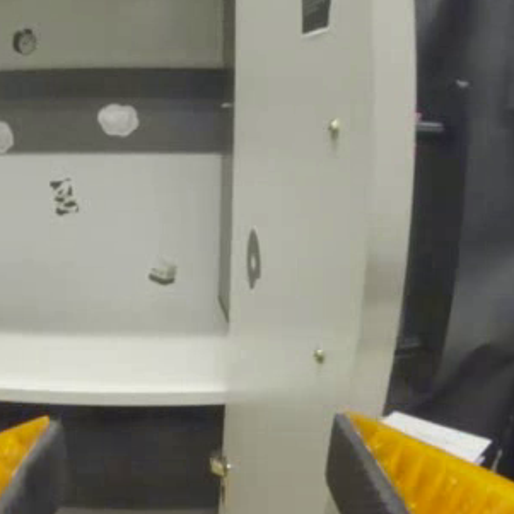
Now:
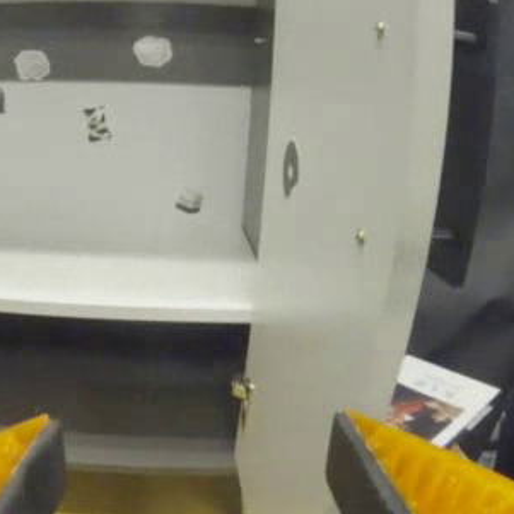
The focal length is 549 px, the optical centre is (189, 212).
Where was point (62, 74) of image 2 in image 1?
[26, 145]
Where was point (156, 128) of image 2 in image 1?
[124, 200]
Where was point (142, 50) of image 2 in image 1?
[107, 119]
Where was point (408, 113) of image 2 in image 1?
[372, 233]
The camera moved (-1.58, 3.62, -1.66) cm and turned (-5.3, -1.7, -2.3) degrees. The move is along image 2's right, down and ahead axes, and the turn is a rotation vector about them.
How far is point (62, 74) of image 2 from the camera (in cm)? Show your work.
In image 1: (26, 145)
Lens distortion: too large to triangulate
Estimated depth: about 65.2 cm
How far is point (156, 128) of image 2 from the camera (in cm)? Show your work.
In image 1: (124, 200)
Lens distortion: too large to triangulate
Estimated depth: about 67.4 cm
